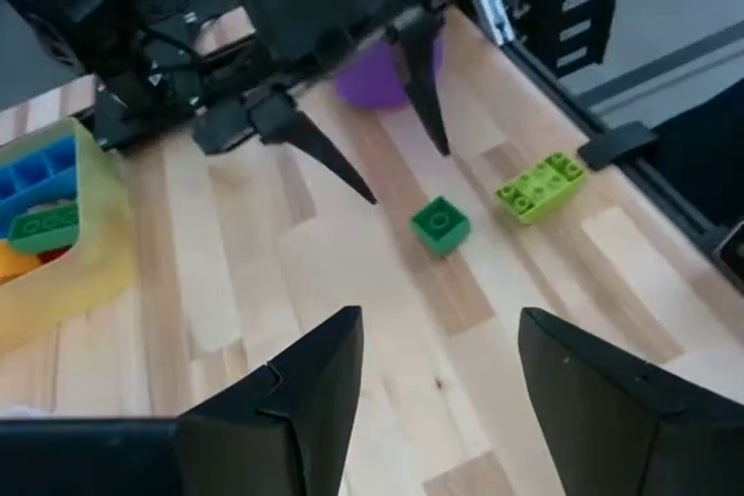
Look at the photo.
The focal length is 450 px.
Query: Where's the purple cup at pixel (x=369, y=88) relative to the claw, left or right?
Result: left
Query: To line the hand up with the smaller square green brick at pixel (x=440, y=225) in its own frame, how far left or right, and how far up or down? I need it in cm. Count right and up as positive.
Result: 1.6, -4.2
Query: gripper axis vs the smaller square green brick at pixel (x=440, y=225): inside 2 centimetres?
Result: no
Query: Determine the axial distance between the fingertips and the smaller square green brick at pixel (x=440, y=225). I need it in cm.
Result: 23.2
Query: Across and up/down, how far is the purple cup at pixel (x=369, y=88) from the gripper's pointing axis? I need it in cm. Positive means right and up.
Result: -4.4, 5.7
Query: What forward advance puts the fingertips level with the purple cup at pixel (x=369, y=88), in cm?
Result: 34.0
